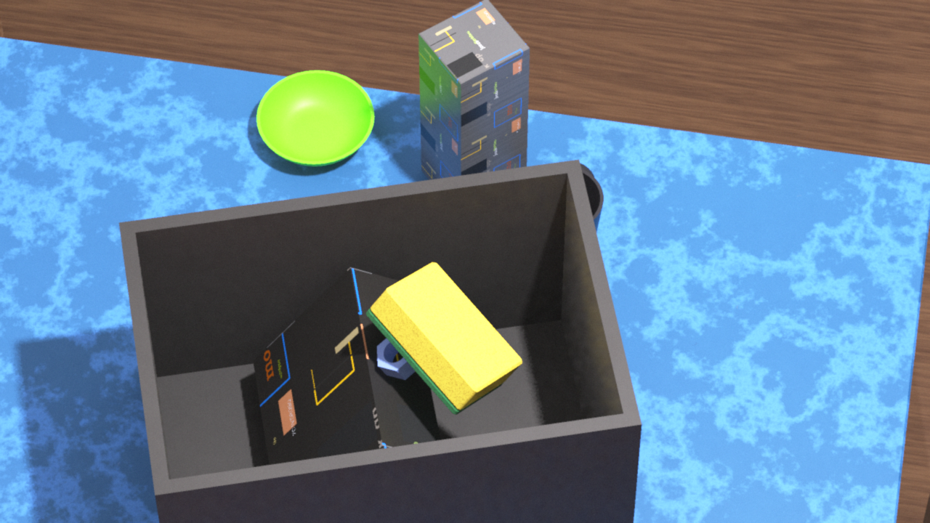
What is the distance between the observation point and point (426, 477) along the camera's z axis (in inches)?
98.13

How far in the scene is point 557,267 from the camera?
8.959 feet

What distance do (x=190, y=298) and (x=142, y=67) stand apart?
36.3 cm

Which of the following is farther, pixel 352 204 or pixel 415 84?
pixel 415 84

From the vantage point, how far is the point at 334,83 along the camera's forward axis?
292.5 centimetres

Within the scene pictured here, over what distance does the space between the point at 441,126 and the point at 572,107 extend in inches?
39.09

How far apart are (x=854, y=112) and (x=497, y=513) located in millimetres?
1341

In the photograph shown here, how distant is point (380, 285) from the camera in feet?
8.697

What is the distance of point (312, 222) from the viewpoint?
8.584 feet

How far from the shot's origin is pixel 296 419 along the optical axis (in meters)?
2.654

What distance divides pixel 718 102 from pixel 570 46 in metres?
0.193

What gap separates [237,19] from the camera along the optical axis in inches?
151.55

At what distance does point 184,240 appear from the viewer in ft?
8.550

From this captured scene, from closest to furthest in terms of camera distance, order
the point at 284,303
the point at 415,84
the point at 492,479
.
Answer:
the point at 492,479 → the point at 284,303 → the point at 415,84

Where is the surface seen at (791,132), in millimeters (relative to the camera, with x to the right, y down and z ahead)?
(383, -151, 3752)

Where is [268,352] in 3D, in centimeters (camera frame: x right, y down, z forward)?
(-16.7, 7.7, 271.3)

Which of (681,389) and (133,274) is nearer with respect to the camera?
(133,274)
